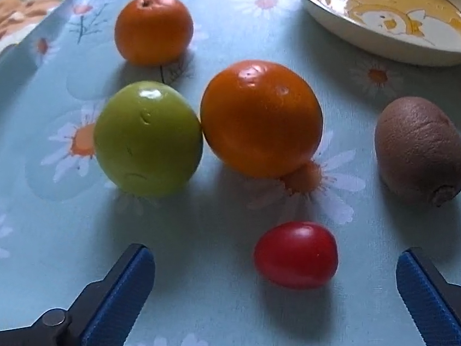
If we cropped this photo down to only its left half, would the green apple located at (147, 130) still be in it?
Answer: yes
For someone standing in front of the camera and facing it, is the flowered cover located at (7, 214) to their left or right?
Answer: right
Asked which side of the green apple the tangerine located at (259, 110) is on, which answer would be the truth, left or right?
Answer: right
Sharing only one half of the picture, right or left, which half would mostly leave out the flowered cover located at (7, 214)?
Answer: right
